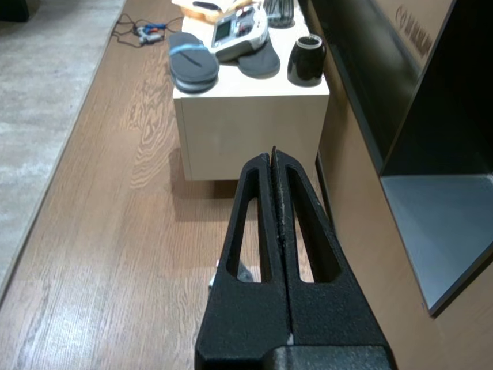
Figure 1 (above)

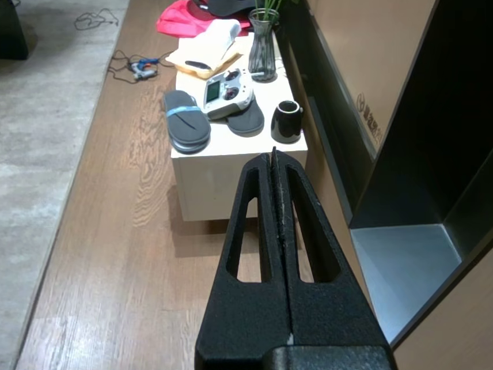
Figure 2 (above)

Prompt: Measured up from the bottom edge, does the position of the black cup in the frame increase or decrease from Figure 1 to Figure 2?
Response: decrease

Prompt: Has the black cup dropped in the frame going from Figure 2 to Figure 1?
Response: no

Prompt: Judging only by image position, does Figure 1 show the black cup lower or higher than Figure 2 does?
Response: higher

